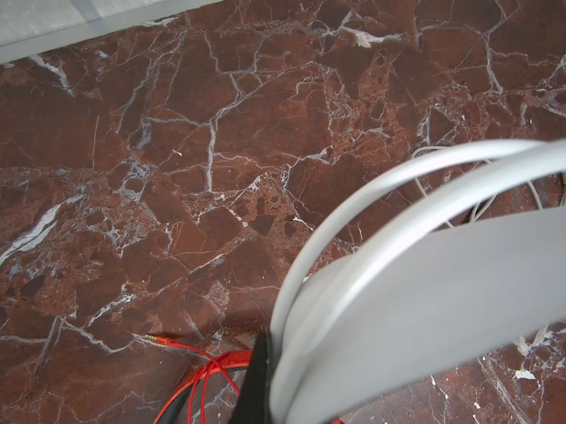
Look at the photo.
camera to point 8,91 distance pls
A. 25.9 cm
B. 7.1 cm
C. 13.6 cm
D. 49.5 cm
A. 25.9 cm
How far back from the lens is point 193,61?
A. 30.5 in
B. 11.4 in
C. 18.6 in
B. 11.4 in
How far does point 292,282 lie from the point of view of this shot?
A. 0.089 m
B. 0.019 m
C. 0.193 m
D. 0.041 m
A. 0.089 m
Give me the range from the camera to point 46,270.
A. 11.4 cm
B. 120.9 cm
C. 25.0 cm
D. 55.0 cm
C. 25.0 cm
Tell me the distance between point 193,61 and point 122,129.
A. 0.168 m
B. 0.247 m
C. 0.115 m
C. 0.115 m
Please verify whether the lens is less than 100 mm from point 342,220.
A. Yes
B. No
A. Yes
